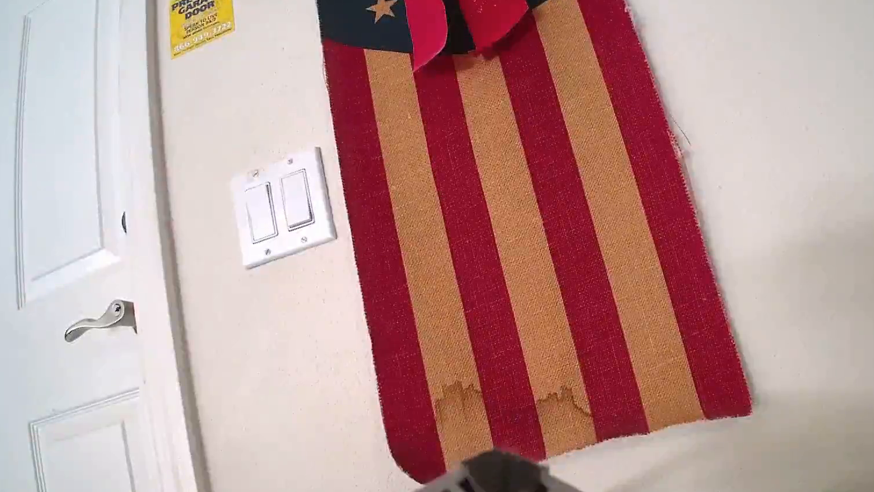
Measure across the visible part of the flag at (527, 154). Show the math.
Actual size ≈ 34.1 cm
Opposite edges: (346, 204), (665, 117)
Apparent size = √((665 - 346)² + (204 - 117)²) = 331 px
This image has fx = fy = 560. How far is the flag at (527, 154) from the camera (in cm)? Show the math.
Depth = focal length · actual size / apparent size = 560 · 34.1 / 331 = 57.7 cm
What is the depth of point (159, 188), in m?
0.658
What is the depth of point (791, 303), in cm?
51.4
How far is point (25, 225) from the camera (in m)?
0.808
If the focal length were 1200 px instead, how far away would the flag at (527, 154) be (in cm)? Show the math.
Depth = focal length · actual size / apparent size = 1200 · 34.1 / 331 = 123.6 cm
